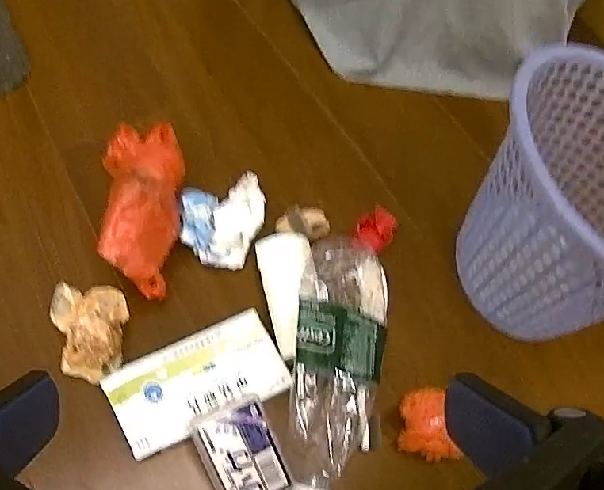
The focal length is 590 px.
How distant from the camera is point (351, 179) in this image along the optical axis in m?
0.57

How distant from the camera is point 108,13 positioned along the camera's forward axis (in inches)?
23.53

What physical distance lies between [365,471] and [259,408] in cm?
9.7

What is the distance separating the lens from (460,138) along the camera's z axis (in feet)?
2.03

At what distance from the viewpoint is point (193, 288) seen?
1.595 ft

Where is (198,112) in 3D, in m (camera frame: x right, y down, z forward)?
(-0.099, -0.128, 0.563)

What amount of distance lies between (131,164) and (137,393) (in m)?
0.18

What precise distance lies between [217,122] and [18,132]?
0.19m

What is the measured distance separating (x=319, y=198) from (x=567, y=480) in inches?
18.85

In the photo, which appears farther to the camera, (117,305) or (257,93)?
(257,93)

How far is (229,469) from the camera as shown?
16.15 inches

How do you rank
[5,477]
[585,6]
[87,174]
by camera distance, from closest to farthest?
[5,477] → [87,174] → [585,6]

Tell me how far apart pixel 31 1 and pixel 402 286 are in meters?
0.50

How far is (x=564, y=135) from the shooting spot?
19.79 inches

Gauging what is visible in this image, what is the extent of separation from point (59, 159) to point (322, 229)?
24.5 centimetres

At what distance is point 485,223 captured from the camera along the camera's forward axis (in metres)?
0.48

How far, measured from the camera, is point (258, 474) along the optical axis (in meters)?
0.41

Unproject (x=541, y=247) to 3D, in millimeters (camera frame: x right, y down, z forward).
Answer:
(172, 1, 405)

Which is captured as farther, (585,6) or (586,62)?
(585,6)

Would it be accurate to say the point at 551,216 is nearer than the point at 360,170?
Yes

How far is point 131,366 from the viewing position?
1.400 feet

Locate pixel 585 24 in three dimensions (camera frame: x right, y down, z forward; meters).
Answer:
(0.438, -0.337, 0.801)

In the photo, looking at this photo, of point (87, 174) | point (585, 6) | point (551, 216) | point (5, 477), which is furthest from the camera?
point (585, 6)
